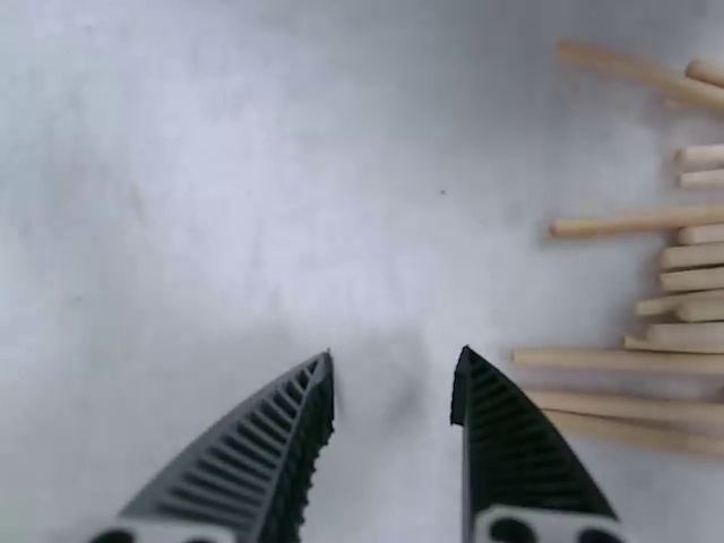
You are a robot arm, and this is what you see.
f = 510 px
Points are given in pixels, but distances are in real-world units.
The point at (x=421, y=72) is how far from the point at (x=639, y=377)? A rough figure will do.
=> ~99 mm.
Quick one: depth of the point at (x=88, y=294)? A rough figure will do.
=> ~144 mm.
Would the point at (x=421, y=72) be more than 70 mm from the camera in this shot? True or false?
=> True.
